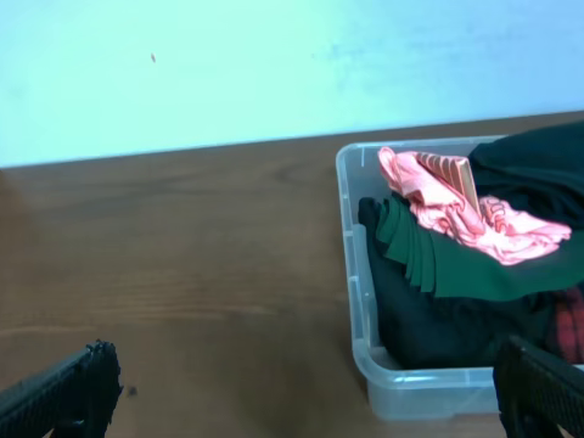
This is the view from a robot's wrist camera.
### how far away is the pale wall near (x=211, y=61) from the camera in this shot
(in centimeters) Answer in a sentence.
As far as I can tell, the pale wall near (x=211, y=61) is 60.3 centimetres from the camera.

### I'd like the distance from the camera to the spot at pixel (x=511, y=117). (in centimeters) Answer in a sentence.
Measured from the camera, the spot at pixel (x=511, y=117) is 69.3 centimetres away.

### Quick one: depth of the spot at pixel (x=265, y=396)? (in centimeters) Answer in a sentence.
The camera is separated from the spot at pixel (x=265, y=396) by 39.3 centimetres.

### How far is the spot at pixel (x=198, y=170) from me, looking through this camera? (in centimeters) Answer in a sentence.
The z-distance from the camera to the spot at pixel (x=198, y=170) is 65.8 centimetres.

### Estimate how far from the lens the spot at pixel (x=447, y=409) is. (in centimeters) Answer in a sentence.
From the lens, the spot at pixel (x=447, y=409) is about 34.5 centimetres away.

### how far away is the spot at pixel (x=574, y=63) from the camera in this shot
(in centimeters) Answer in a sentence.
The picture puts the spot at pixel (x=574, y=63) at a depth of 63.3 centimetres.

